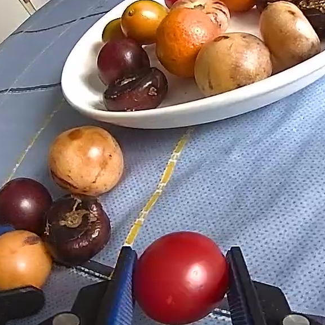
**8 centimeters wide hole, the red tomato at column 182, row 277 pass or not**
Yes.

**What is the depth value of the orange fruit at column 18, row 260, in centimeters? No need to be exact.**
16

**Along the viewing direction, how far away is the red tomato at column 182, row 277, in centimeters? No need to be exact.**
10

